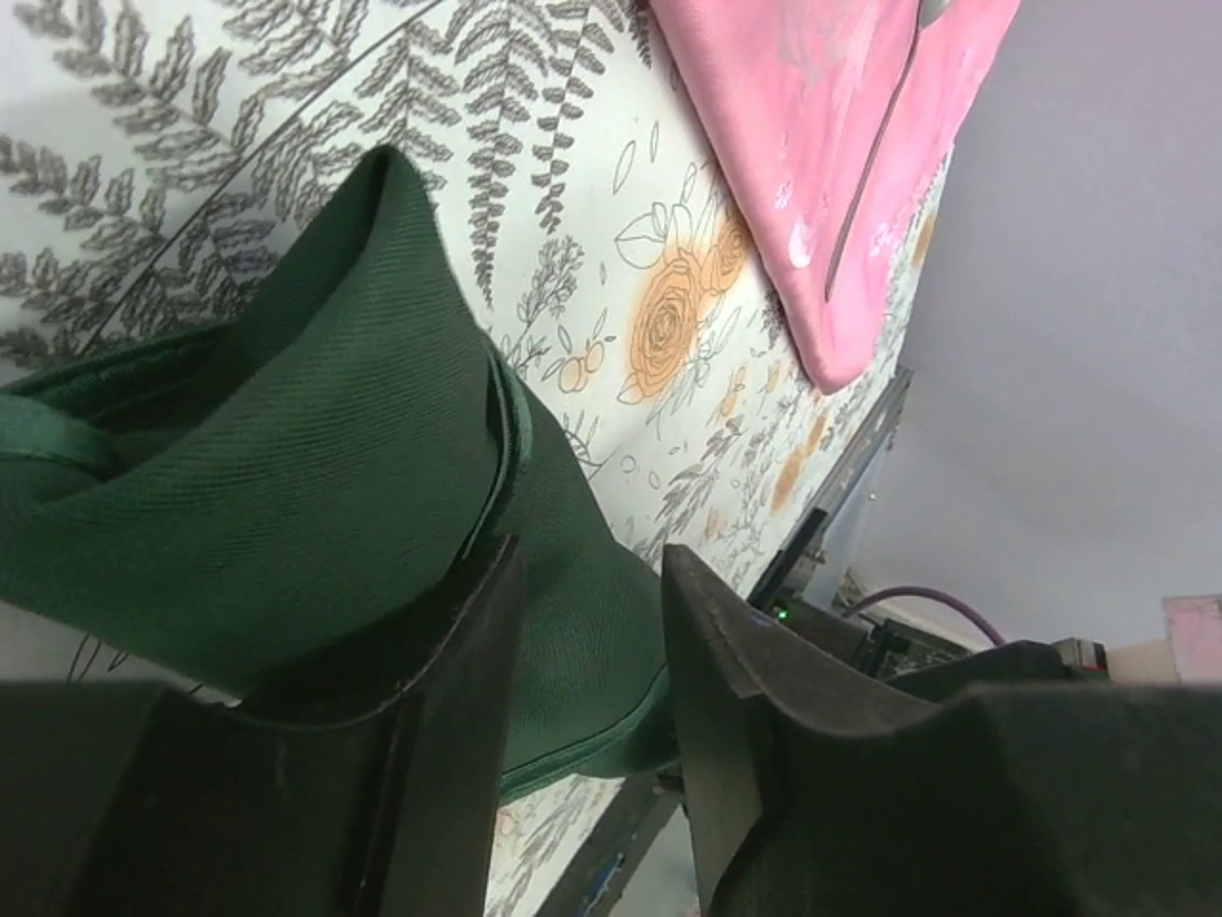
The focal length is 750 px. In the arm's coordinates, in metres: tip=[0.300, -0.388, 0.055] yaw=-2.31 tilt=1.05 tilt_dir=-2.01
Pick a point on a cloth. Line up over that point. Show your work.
Cloth: pixel (791, 81)
Spot straight below the gripper: (545, 537)
Error right in the image ≈ 0.135 m
Error up in the image ≈ 0.069 m
Image right, in the arm's axes = (cos(yaw), sin(yaw)) = (cos(-2.31), sin(-2.31)) = (-0.674, -0.739)
Image up, in the arm's axes = (-sin(yaw), cos(yaw)) = (0.739, -0.674)
Move = error right · image right + error up · image up = 0.135 · (-0.674, -0.739) + 0.069 · (0.739, -0.674) = (-0.040, -0.146) m
Goal = tip + move = (0.300, -0.388) + (-0.040, -0.146) = (0.260, -0.534) m
Distance to move = √((-0.040)² + (-0.146)²) = 0.151 m
Already lined up (within 0.02 m)? 0.151 ≥ 0.02, so no
